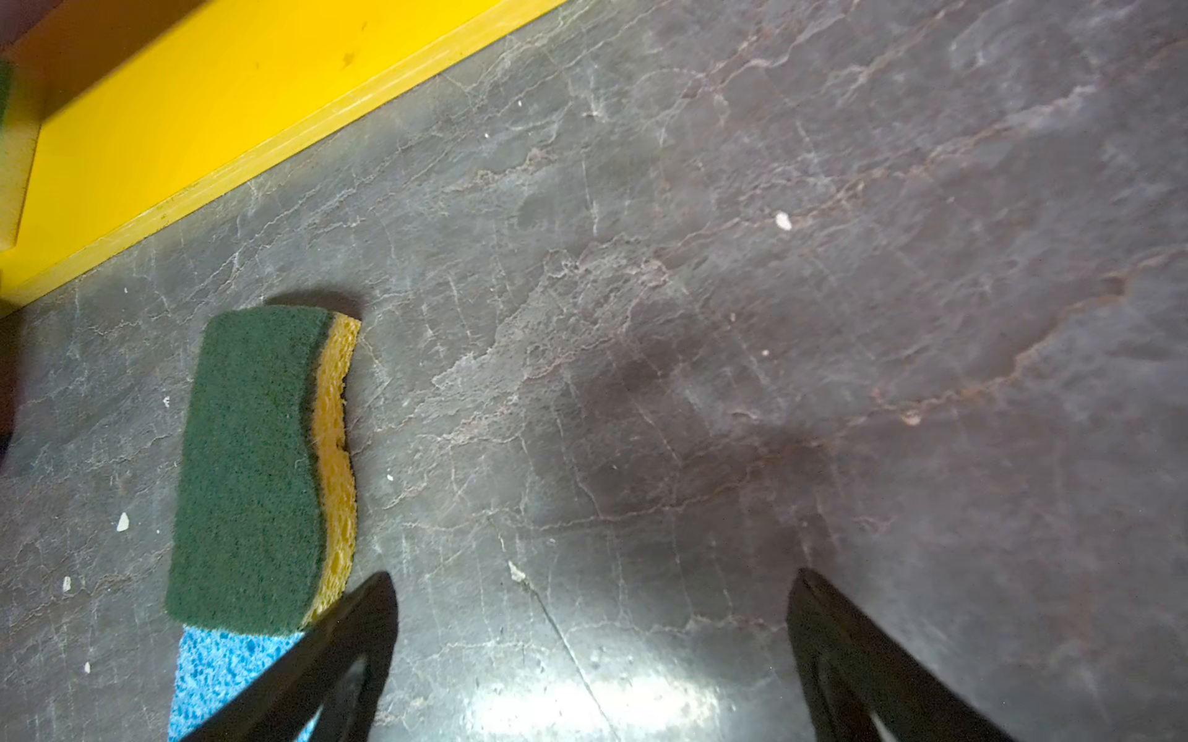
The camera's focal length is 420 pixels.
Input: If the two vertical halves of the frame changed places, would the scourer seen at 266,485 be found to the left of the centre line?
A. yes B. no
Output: B
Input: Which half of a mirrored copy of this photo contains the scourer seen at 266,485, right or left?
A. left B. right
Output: B
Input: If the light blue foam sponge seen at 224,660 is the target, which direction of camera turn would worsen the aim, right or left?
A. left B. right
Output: B
